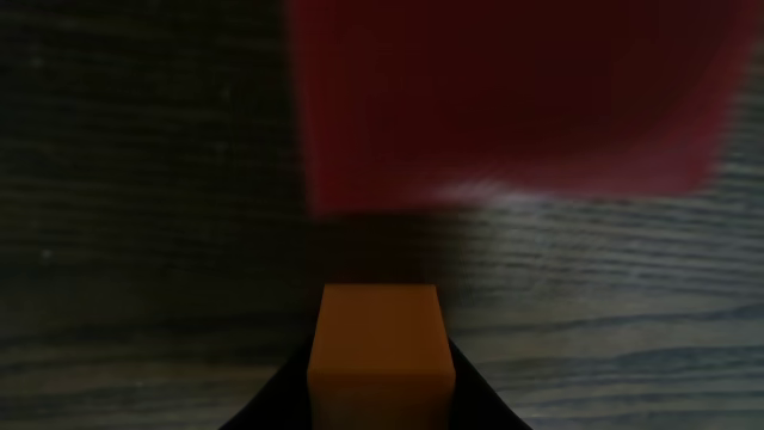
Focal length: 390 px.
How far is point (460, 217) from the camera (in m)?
0.083
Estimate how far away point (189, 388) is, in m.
0.103
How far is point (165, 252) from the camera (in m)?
0.086
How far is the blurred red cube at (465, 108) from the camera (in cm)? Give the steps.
Real span ≈ 8.2 cm
Endpoints: (299, 108), (727, 108)
Span in the image = 727 - 299 = 428 px
Depth = focal length · real span / span in the image = 390 · 8.2 / 428 = 7.5 cm
